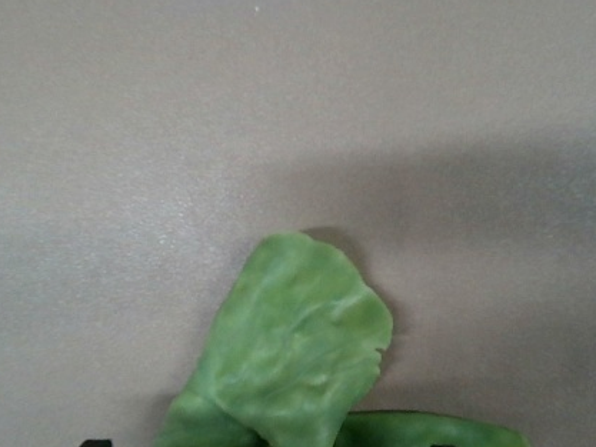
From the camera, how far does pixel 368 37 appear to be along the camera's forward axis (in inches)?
6.81

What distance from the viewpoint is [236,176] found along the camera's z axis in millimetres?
178

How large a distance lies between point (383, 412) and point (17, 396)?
0.12 metres

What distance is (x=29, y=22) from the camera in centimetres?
18.3

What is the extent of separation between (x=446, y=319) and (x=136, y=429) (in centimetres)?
10.9

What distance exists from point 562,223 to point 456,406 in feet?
0.22

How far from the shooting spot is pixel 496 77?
0.556ft

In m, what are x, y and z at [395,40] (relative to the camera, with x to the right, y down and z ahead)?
(0.030, -0.055, 0.172)

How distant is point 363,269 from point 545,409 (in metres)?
0.07

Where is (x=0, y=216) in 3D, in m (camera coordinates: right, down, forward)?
(-0.099, -0.002, 0.185)

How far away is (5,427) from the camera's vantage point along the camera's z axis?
0.19m

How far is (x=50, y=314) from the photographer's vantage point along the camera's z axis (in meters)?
0.18

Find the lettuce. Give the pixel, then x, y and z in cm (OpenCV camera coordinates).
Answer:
(287, 399), at (-0.3, 5.1, 15.9)

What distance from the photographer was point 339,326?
0.536 ft

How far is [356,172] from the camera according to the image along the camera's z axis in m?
0.17

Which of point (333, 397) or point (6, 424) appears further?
point (6, 424)

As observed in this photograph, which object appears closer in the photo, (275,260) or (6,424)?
(275,260)

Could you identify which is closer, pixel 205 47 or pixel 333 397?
pixel 333 397
